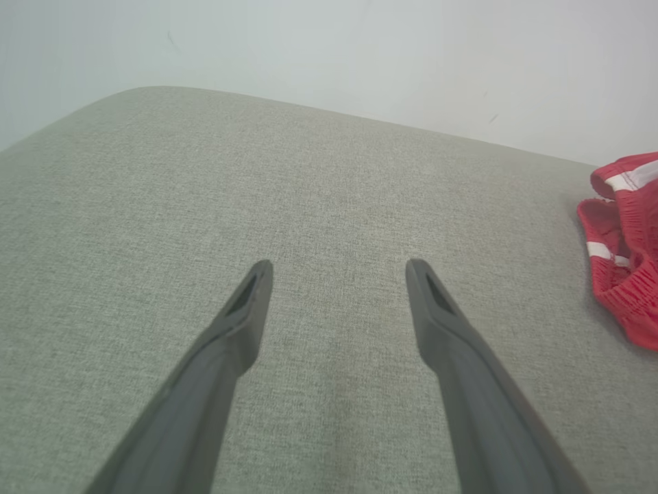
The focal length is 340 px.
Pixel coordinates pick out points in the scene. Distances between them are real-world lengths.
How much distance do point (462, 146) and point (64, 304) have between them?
0.418 meters

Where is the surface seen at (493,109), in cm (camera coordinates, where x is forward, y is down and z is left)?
(60.1, -25.0, -29.8)

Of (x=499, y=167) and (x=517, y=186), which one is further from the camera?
(x=499, y=167)

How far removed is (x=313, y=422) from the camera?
154mm

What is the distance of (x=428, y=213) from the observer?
267mm

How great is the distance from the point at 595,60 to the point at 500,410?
0.721 meters

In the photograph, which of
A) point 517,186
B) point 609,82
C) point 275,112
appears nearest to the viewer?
point 517,186

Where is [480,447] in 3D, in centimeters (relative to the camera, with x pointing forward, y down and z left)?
(5.9, 3.7, -2.8)

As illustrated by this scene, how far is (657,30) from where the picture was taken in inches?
19.84

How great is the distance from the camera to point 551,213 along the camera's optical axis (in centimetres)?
29.8

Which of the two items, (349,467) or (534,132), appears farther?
(534,132)

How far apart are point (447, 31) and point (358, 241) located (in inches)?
19.37

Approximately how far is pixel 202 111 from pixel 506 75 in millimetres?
507

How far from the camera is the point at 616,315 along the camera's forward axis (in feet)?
0.663

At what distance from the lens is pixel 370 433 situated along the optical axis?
154mm

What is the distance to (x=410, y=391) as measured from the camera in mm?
169

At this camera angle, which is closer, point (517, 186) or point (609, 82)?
point (517, 186)

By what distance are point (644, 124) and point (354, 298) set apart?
73.4cm

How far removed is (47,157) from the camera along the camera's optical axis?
0.891ft

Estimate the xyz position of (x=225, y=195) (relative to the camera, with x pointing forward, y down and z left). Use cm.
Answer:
(25.4, -3.9, 7.8)

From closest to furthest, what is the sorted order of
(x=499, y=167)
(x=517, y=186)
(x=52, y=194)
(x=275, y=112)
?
(x=52, y=194)
(x=517, y=186)
(x=499, y=167)
(x=275, y=112)

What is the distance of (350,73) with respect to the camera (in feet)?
1.931

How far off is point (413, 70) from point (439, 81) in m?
0.051
